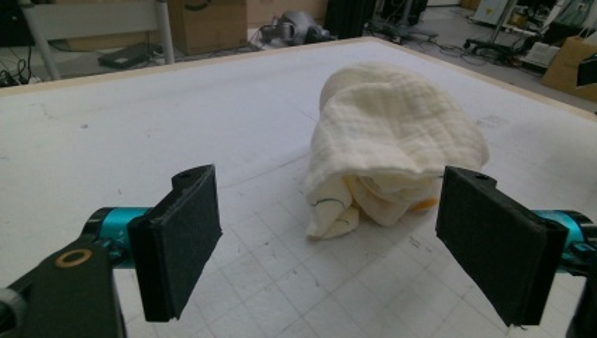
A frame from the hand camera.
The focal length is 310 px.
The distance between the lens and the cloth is 17 centimeters.
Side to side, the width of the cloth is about 9 centimeters.
